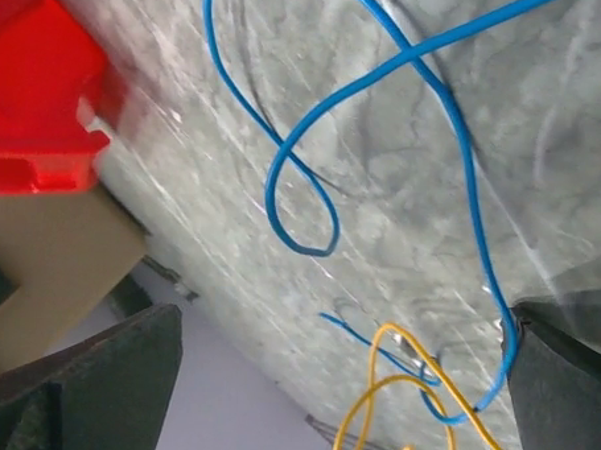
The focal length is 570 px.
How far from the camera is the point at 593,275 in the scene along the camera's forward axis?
4.26 inches

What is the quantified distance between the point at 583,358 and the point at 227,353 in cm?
67.5

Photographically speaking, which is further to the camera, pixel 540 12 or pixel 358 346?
pixel 358 346

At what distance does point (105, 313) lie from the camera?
728 millimetres

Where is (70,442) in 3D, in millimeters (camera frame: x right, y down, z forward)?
(-36, 35, 94)

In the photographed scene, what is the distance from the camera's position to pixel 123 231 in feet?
1.598

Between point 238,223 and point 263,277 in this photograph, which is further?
point 263,277

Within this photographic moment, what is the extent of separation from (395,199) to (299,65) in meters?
0.041

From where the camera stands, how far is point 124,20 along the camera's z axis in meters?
0.191

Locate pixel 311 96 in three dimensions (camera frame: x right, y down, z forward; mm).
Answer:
(3, -31, 140)

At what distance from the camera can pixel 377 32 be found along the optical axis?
10.5cm

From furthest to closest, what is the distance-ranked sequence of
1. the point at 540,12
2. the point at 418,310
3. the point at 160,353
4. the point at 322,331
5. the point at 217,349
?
the point at 217,349 > the point at 322,331 > the point at 418,310 > the point at 160,353 > the point at 540,12

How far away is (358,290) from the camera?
0.728 ft

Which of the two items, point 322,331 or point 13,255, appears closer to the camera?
point 322,331

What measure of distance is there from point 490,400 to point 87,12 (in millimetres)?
198

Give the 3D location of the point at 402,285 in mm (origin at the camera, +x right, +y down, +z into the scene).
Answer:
(34, 20, 185)

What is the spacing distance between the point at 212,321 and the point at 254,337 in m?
0.183

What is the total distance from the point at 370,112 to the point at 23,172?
0.239m

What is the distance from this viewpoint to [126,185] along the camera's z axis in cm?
41.4

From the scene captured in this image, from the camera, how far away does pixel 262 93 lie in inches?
6.21

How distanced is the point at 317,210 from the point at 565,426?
0.364ft

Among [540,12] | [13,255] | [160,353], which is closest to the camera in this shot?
[540,12]

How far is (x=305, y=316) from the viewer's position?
0.321 meters
